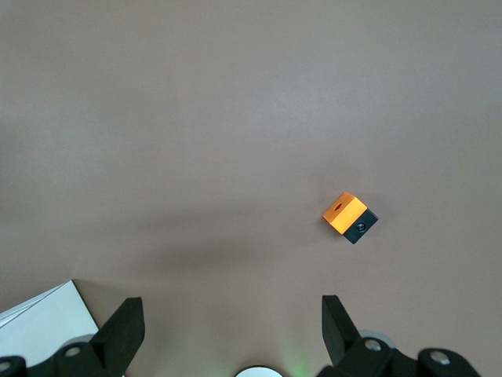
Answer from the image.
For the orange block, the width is 3 inches.
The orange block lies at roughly 23 inches from the camera.
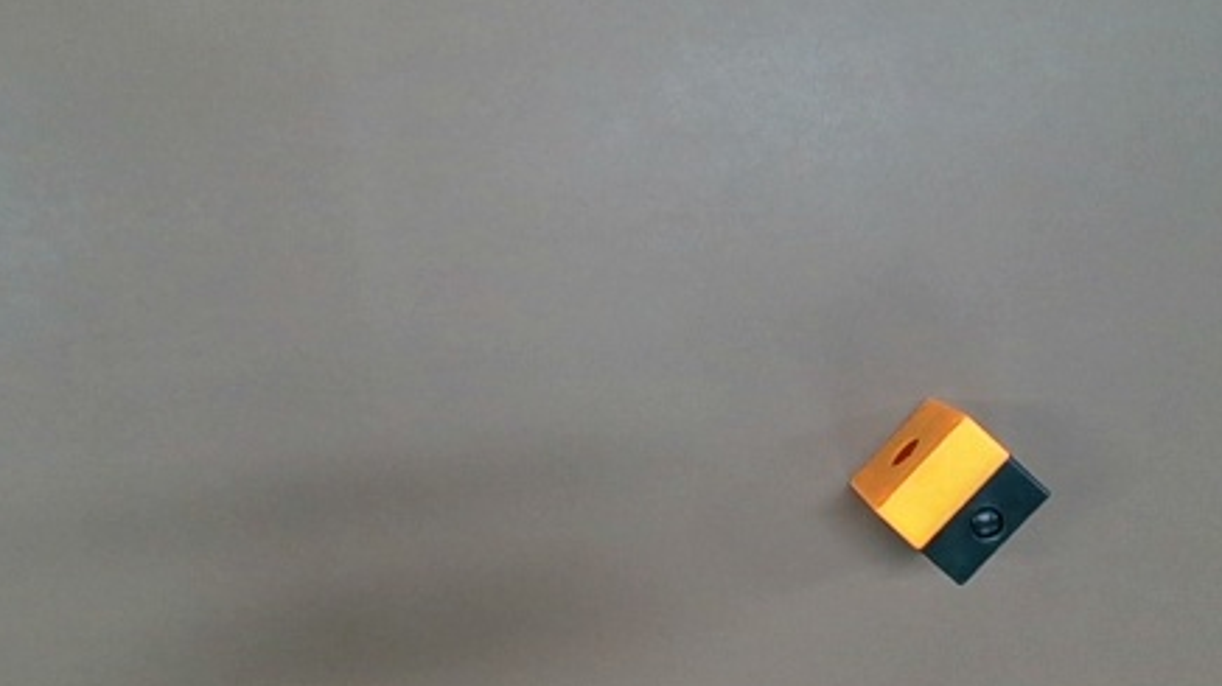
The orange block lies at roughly 23 inches from the camera.
